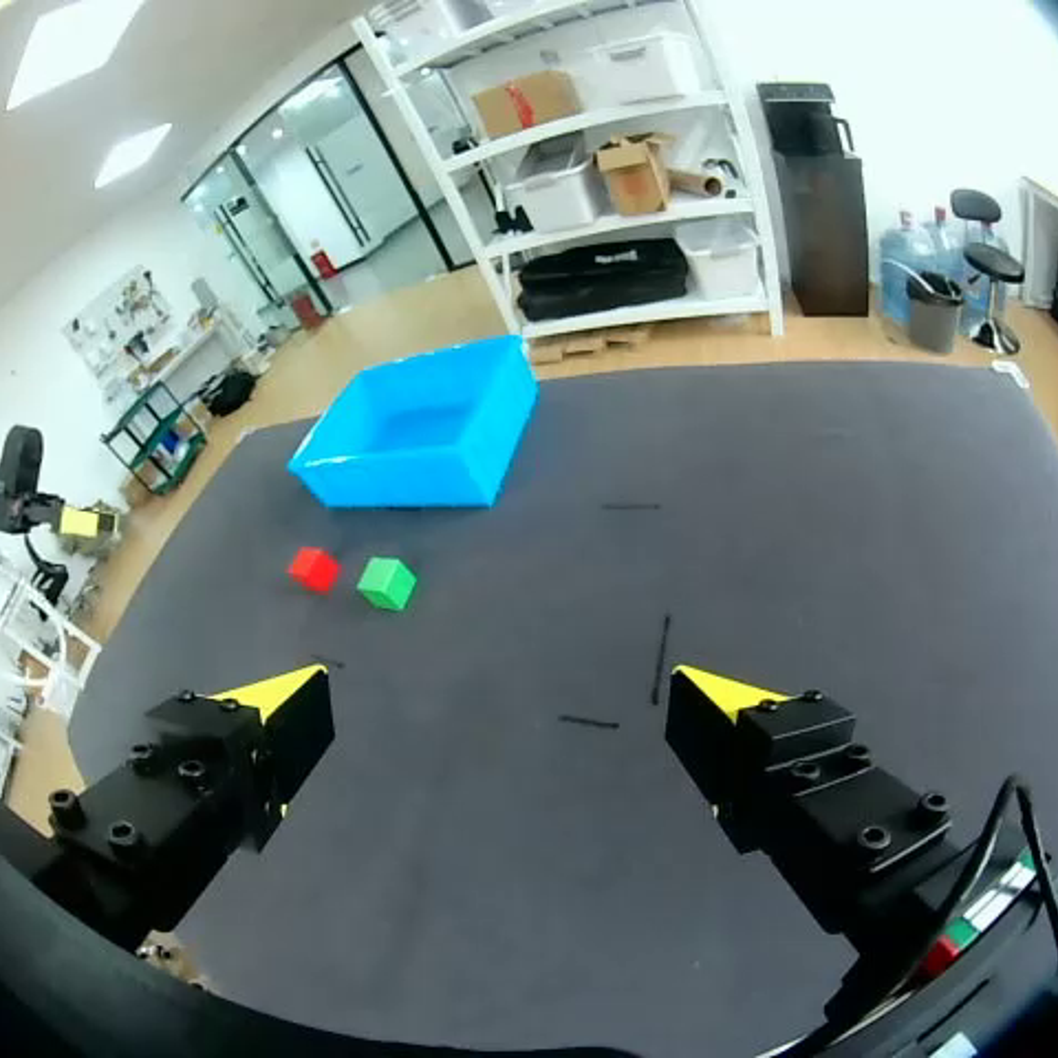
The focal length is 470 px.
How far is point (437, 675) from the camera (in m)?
0.311
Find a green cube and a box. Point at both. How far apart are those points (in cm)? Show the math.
Green cube: pixel (389, 583), depth ~ 34.9 cm
Box: pixel (389, 488), depth ~ 42.1 cm
Offset across the image ~ 7.9 cm
Depth offset = 42.1 - 34.9 = 7.2 cm
Total distance = sqrt(offset across the image**2 + depth offset**2) = sqrt(7.9**2 + 7.2**2) = 10.7 cm
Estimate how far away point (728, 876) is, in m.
0.162
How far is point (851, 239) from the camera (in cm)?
118.4
